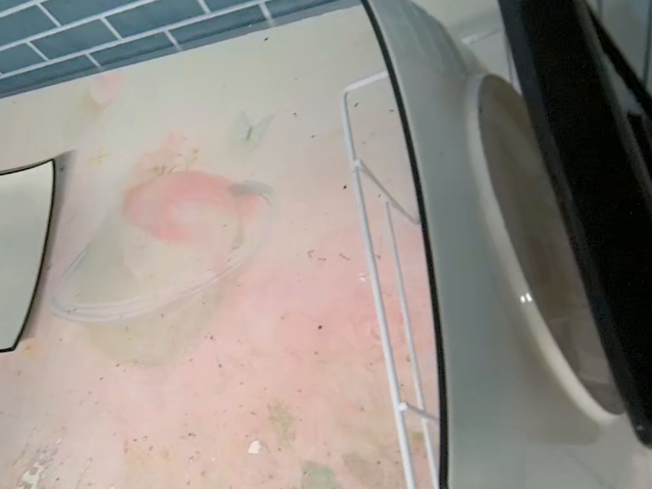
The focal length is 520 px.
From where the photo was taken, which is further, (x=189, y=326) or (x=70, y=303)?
(x=70, y=303)

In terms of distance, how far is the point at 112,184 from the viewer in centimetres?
56.2

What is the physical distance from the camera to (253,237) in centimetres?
48.1

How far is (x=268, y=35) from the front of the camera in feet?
1.85

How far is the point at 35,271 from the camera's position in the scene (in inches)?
21.71

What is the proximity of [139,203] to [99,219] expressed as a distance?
5.4cm

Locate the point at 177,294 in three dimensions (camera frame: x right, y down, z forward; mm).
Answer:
(-146, 47, 484)

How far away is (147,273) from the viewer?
504 mm

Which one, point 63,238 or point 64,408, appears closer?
point 64,408

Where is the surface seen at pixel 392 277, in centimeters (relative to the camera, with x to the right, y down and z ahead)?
(5.0, 2.7, 42.9)

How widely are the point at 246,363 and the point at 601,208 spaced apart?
1.028 feet

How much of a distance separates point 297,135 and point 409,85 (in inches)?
11.72

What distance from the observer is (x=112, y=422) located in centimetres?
45.4

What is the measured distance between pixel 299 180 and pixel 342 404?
19.5cm

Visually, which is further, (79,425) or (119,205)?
(119,205)

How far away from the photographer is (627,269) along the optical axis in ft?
0.60

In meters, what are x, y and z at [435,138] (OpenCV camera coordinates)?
(0.040, -0.037, 0.211)

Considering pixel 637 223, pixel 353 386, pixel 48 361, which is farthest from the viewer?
pixel 48 361

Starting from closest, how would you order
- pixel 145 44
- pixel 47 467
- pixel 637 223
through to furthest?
pixel 637 223 → pixel 47 467 → pixel 145 44

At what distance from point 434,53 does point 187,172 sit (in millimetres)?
348

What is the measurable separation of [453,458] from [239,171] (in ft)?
1.29

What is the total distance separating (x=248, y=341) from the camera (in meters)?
0.45

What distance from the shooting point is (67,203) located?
574 millimetres
